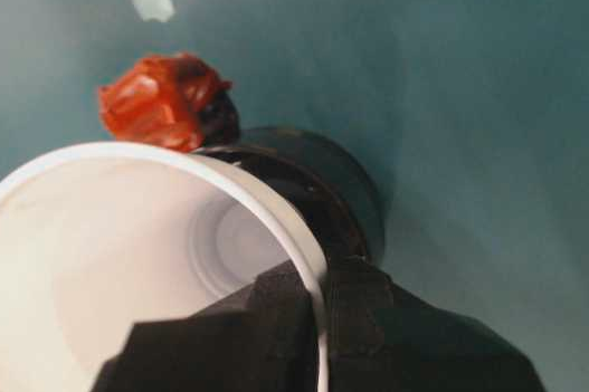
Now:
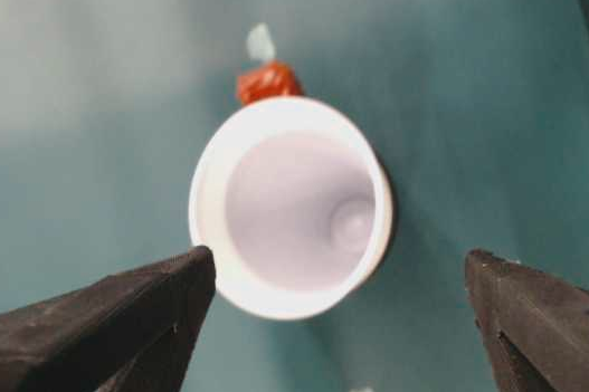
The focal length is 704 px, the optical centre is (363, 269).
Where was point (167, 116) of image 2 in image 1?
[54, 120]
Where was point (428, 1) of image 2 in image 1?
out of view
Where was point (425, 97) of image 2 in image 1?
[395, 35]
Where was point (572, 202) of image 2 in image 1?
out of view
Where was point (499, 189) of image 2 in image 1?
[517, 150]
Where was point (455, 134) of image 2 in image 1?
[446, 82]
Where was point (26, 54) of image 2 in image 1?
out of view
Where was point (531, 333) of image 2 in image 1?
on the gripper
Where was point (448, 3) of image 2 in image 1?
out of view
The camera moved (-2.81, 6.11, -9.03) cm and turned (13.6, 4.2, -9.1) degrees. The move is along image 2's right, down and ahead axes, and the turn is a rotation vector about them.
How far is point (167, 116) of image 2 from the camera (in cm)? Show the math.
Same point in image 1: (54, 120)
Lens distortion: small
Corrected for the turn = (54, 120) rotated by (-13.6, -4.2, 9.1) degrees = (16, 236)
Parallax in x = 16 − 167 = -151 px
Pixels from centre = 16 − 363 = -347 px
Depth = (focal length × move right − pixels from centre × move ahead) ÷ parallax = (704 × (-2.81) − (-347) × (-9.03)) ÷ (-151) = (-1978.24 − 3133.41) ÷ (-151) = -5111.65 ÷ (-151) = 33.9 cm
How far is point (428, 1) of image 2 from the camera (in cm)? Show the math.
Same point in image 1: out of view, so can't triangulate
Depth by eye ≈ 32.5 cm
